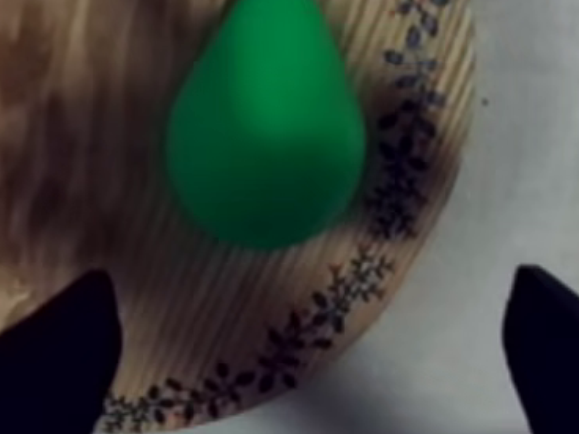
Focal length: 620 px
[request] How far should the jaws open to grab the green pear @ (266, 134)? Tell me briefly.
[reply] About 5.7 cm, judging by the image.
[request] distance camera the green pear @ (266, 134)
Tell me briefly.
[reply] I'd estimate 16.3 cm.
